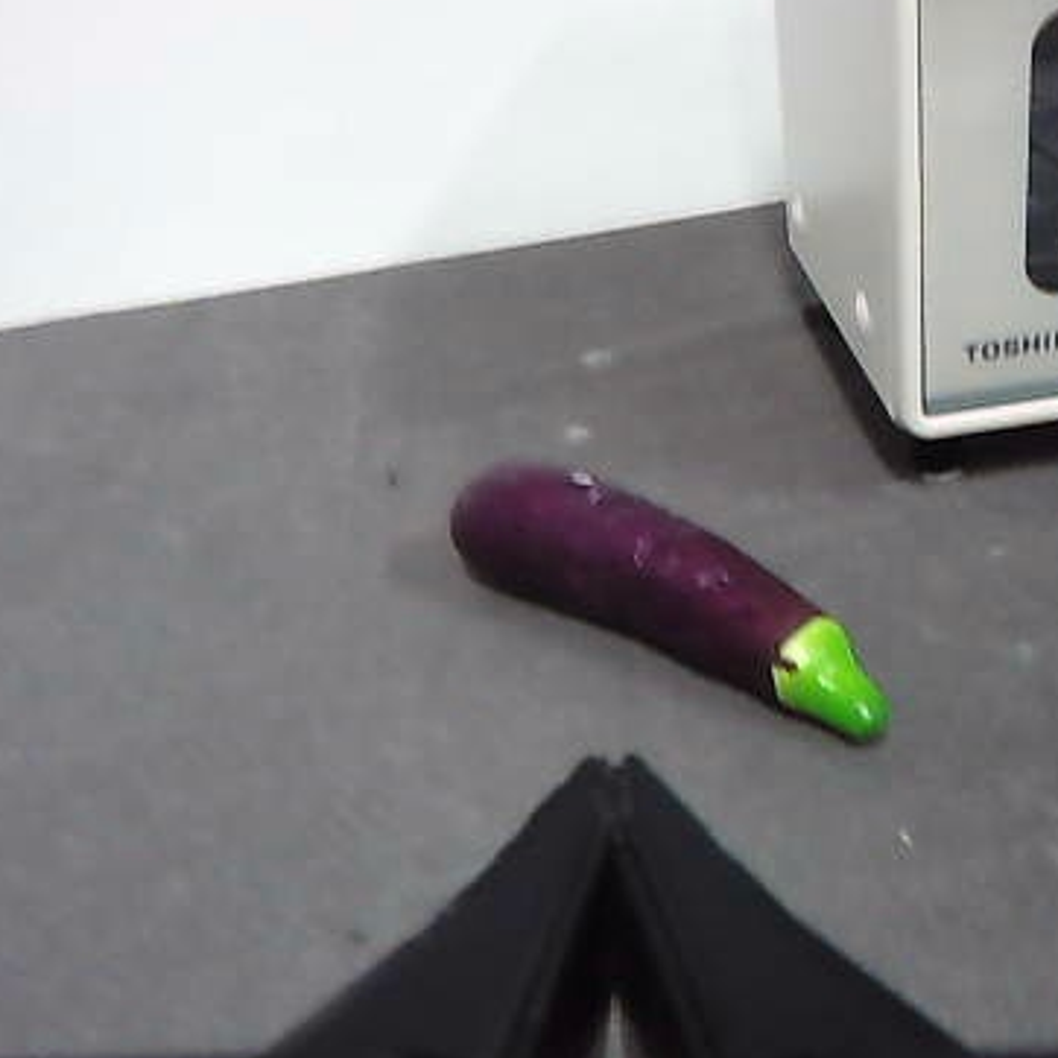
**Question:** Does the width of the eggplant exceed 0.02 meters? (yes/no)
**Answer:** yes

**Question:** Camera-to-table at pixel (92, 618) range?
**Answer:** 0.460 meters

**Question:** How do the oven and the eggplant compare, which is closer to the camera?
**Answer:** the eggplant

